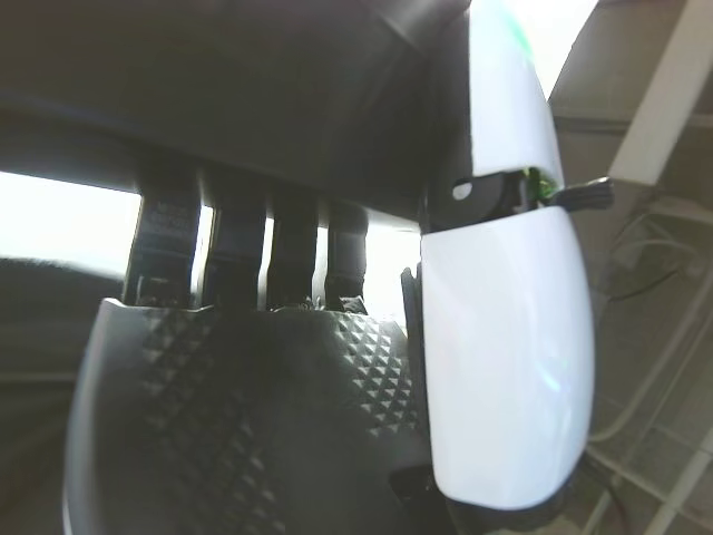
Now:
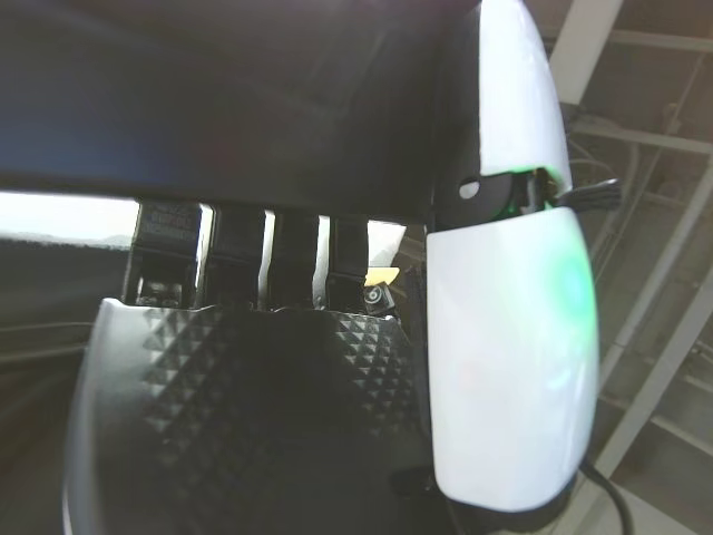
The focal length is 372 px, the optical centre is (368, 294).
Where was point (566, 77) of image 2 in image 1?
[640, 158]
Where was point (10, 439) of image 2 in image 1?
[59, 449]
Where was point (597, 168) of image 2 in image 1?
[680, 250]
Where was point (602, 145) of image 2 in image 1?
[683, 227]
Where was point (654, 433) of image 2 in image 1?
out of view
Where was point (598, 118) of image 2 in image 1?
[679, 200]
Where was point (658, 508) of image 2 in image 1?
out of view
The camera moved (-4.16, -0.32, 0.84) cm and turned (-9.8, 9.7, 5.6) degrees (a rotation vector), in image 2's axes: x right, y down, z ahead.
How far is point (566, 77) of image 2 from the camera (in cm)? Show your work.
Same point in image 1: (640, 158)
Lens distortion: too large to triangulate
Depth by eye ~ 166.1 cm
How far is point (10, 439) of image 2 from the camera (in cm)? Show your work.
Same point in image 1: (59, 449)
Lens distortion: too large to triangulate
Depth by eye ~ 43.7 cm
